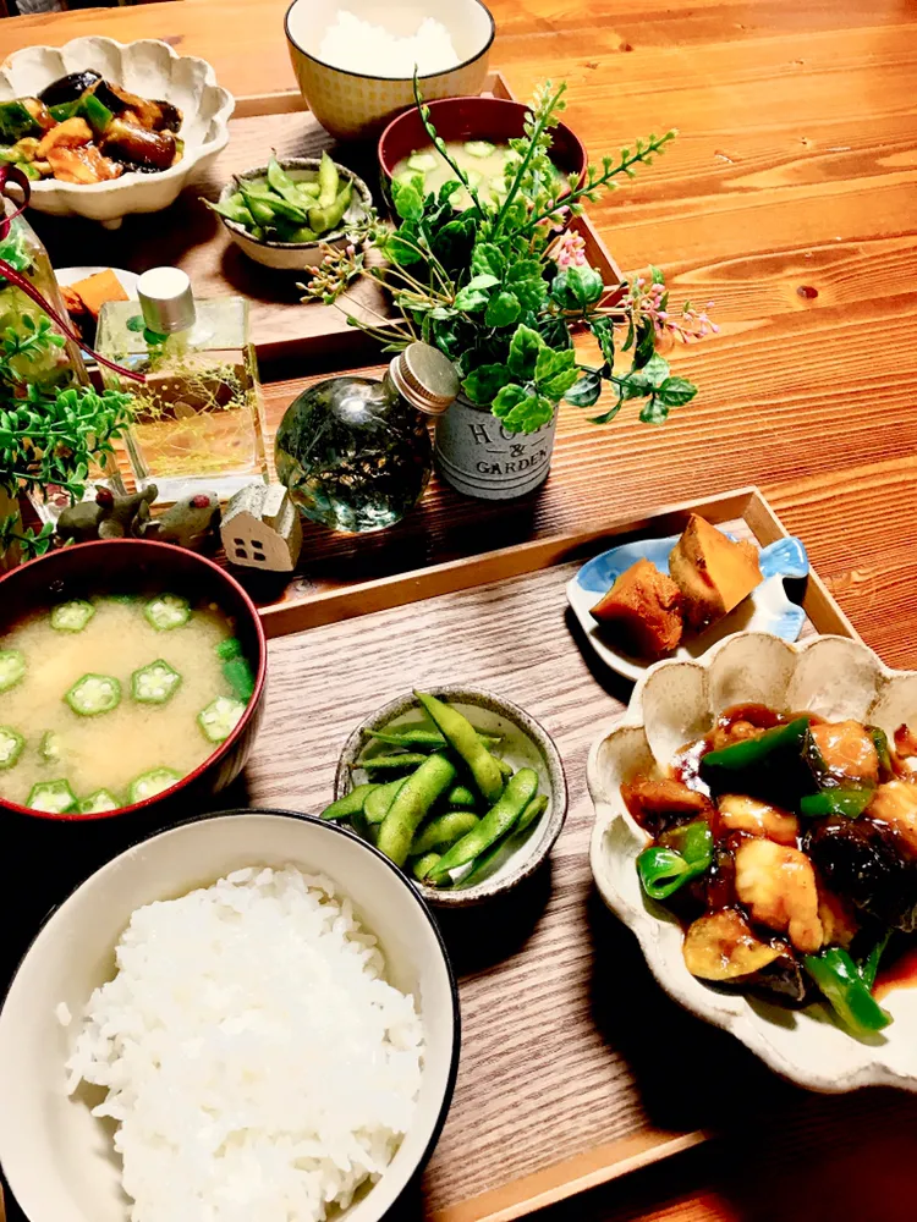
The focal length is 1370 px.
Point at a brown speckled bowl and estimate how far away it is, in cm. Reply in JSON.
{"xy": [511, 750], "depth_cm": 58.5}
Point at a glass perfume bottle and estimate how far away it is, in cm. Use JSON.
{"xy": [186, 387], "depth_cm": 63.2}
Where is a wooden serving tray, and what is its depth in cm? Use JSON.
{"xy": [240, 273], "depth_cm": 74.5}
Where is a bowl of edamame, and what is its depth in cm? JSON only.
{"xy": [454, 791], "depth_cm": 56.7}
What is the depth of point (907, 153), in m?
0.92
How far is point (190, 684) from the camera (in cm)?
56.0
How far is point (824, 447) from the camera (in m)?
0.74
